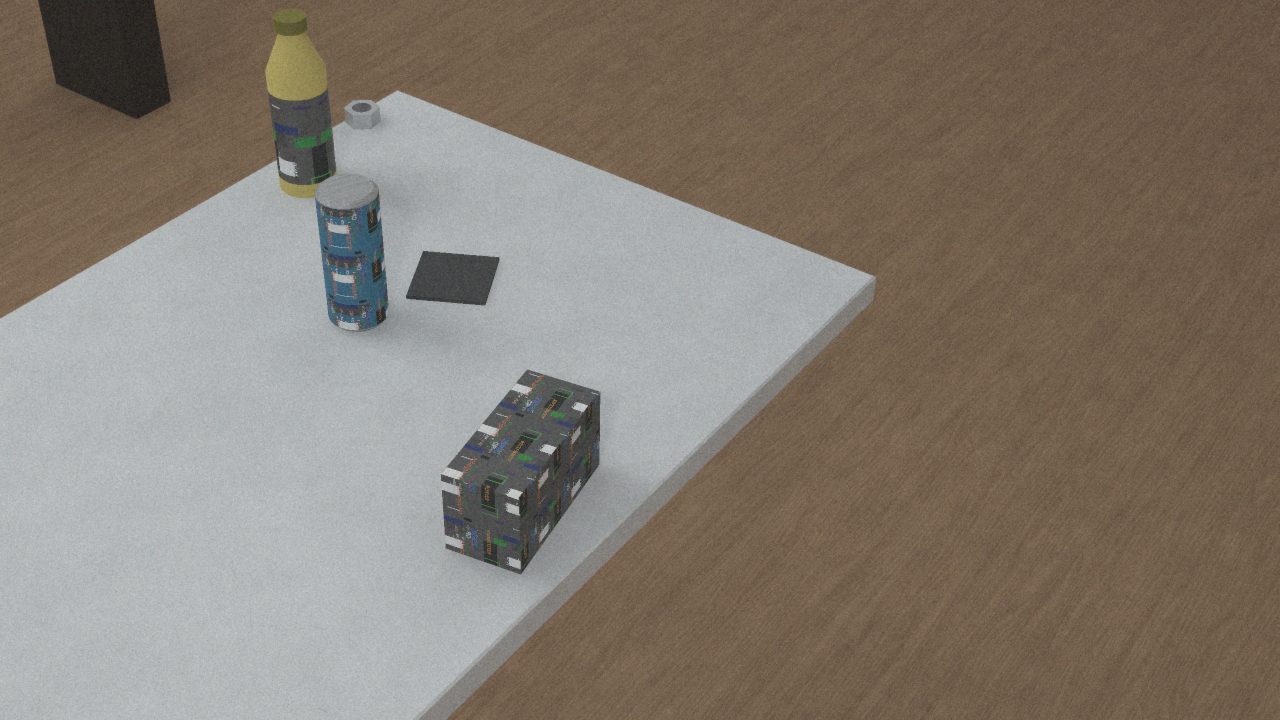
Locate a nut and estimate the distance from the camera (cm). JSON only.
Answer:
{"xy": [362, 114], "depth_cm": 169.6}

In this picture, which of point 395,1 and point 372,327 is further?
point 395,1

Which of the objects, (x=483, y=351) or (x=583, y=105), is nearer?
(x=483, y=351)

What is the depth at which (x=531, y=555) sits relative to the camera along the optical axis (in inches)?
47.60

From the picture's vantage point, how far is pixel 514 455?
46.84 inches

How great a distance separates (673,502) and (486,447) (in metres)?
1.230

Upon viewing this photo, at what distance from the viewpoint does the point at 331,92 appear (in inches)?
132.16

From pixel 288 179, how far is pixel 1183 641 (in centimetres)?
136.7

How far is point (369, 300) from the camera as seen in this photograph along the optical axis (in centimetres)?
140.9

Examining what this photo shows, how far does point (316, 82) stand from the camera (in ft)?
5.025

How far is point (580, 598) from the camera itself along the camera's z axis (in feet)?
7.377

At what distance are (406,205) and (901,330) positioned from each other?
53.08 inches

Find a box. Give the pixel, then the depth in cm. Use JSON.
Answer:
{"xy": [521, 471], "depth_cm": 117.6}

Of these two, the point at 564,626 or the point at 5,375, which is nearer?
the point at 5,375

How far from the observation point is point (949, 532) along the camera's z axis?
2371mm

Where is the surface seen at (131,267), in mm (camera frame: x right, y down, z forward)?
(-467, -85, 1497)

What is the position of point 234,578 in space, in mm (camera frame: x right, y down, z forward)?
(-296, 159, 1190)

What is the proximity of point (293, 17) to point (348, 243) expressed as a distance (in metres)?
0.270

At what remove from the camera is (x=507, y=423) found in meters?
1.218
